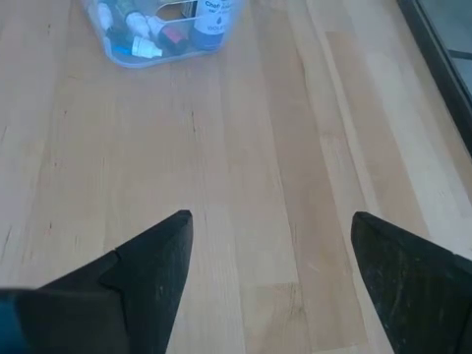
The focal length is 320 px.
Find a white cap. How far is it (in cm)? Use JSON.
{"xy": [146, 49], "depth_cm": 28.3}
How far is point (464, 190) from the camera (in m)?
0.336
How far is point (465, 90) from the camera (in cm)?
38.4
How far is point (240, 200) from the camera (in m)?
0.260
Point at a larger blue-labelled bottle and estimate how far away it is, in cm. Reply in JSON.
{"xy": [213, 15], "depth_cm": 27.7}
